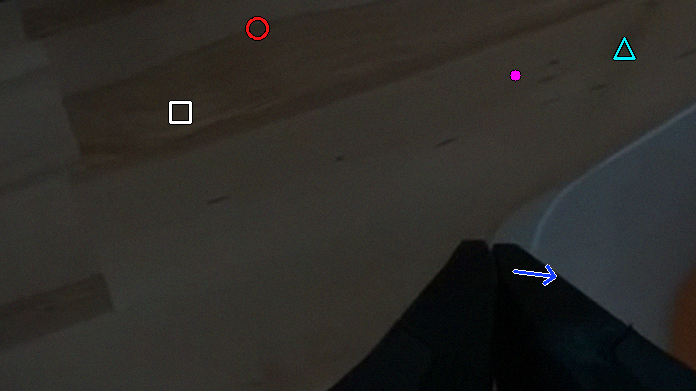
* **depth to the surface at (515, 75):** 24.1 centimeters
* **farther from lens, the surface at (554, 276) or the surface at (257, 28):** The surface at (257, 28)
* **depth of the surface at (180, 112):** 23.9 centimeters
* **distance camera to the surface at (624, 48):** 24.3 centimeters
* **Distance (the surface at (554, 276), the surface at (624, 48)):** 18.1 centimeters
